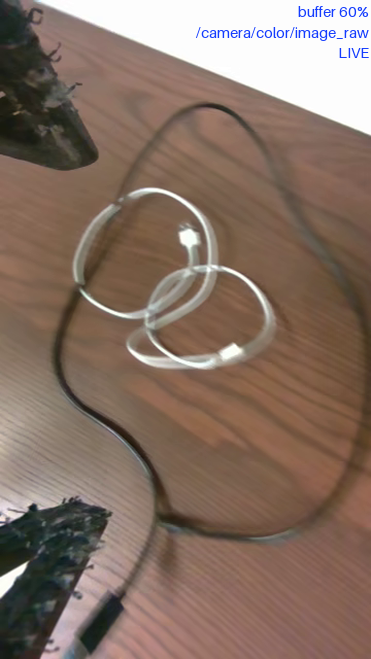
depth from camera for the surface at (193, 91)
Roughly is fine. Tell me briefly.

Close to 39 centimeters.

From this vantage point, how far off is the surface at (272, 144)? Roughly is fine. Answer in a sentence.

It's roughly 36 centimeters from the lens.

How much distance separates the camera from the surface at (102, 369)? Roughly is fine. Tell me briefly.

Estimated at 30 centimeters.

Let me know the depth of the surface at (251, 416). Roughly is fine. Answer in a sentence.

It's about 28 centimeters away.

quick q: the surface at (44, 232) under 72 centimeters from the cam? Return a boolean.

true

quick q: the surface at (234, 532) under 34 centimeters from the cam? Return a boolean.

true

